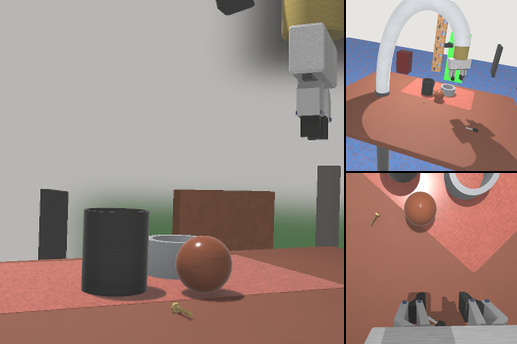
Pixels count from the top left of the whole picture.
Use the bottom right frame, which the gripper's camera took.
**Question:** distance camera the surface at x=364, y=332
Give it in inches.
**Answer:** 14.8 inches

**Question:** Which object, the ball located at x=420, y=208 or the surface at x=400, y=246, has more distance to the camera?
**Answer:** The surface at x=400, y=246

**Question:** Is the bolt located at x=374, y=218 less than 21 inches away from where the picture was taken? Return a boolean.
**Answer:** True

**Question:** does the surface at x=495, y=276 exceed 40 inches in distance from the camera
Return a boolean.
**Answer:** False

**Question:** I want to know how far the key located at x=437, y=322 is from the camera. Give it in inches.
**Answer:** 15.1 inches

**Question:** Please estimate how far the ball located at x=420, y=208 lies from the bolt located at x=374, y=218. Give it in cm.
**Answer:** 12.1 centimeters

